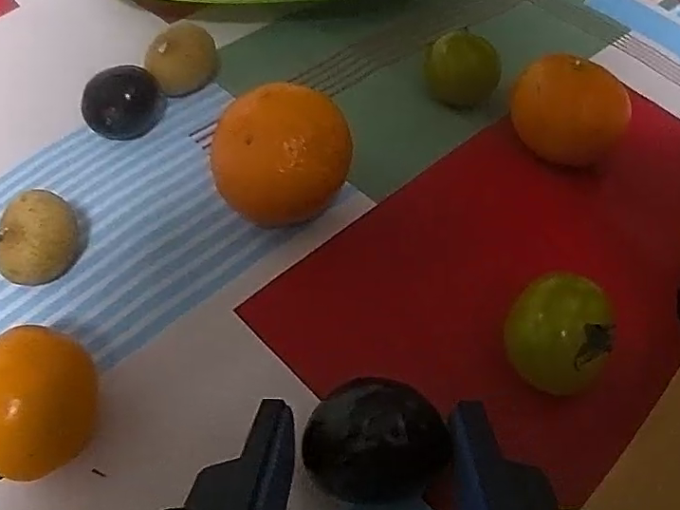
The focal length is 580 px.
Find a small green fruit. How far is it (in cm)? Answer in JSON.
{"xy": [460, 66], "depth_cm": 19.6}
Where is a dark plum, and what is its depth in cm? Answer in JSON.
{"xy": [377, 453], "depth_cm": 11.1}
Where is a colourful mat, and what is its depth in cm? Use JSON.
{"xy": [453, 252], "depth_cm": 17.0}
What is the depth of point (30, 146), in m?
0.194
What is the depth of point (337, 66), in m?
0.225
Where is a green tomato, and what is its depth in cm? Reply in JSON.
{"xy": [560, 332], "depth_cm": 12.8}
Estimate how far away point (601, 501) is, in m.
0.127
